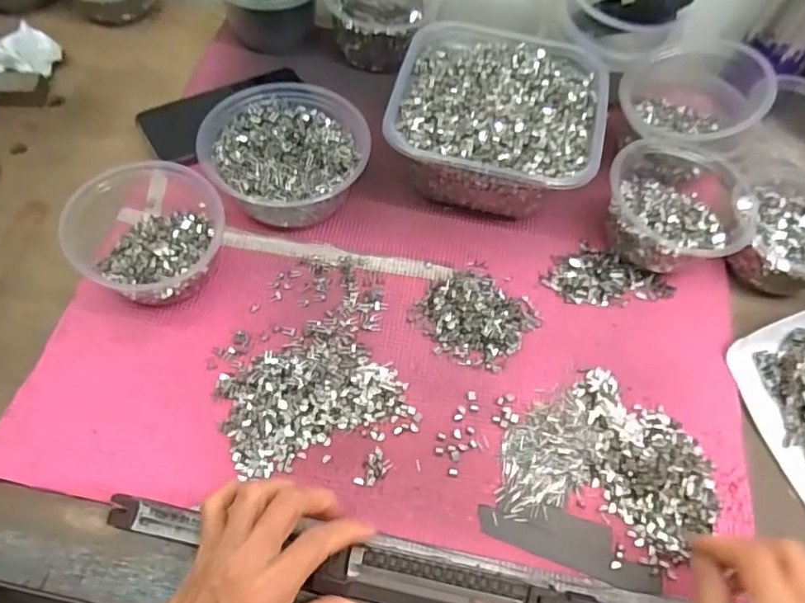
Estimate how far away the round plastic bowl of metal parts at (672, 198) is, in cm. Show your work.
Edges: (608, 205), (756, 205)
Physical size ≈ 12.6 cm
Size in the image = 756 - 608 = 148 px
Focal length ≈ 560 px
Depth = focal length · physical size / size in the image = 560 · 12.6 / 148 = 47.7 cm
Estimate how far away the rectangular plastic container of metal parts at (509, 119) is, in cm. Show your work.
Edges: (383, 119), (607, 119)
Physical size ≈ 20.1 cm
Size in the image = 607 - 383 = 224 px
Depth = focal length · physical size / size in the image = 560 · 20.1 / 224 = 50.2 cm
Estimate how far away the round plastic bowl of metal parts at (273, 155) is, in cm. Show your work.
Edges: (196, 151), (370, 151)
Physical size ≈ 15.1 cm
Size in the image = 370 - 196 = 174 px
Depth = focal length · physical size / size in the image = 560 · 15.1 / 174 = 48.6 cm
